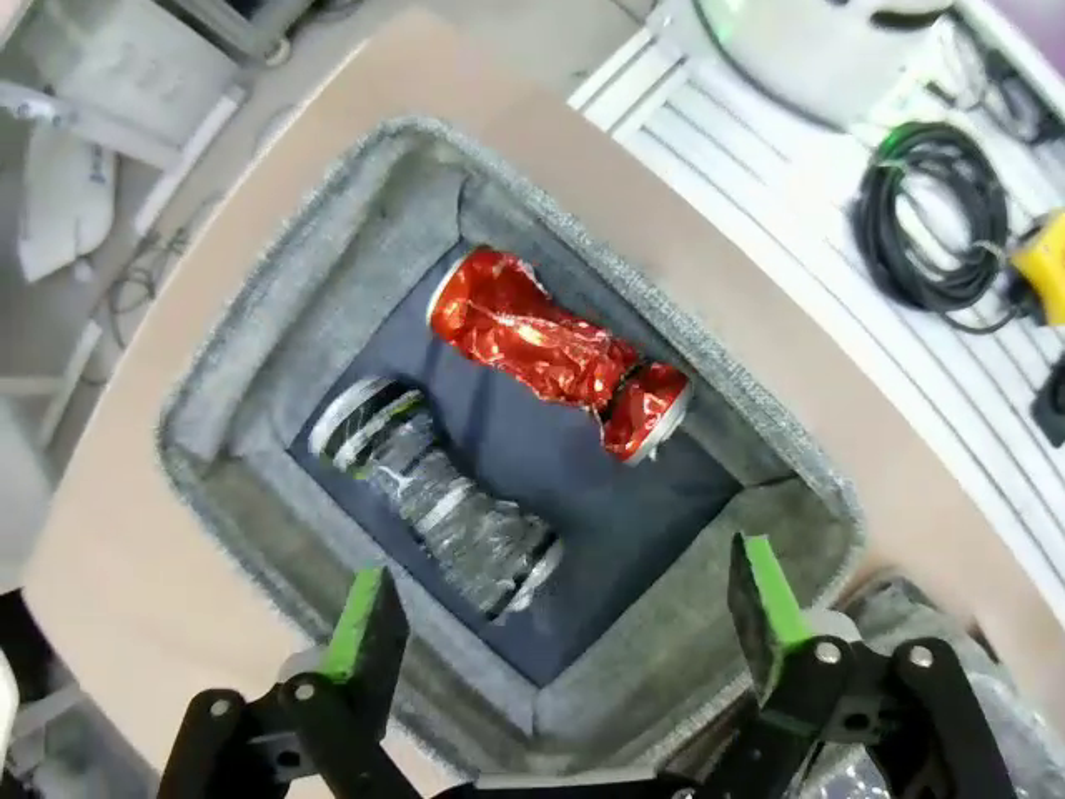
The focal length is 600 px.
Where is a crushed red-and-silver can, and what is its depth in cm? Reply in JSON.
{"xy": [490, 308], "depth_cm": 27.1}
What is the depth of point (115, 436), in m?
0.368
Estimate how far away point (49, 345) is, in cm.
132.7
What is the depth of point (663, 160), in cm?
44.5
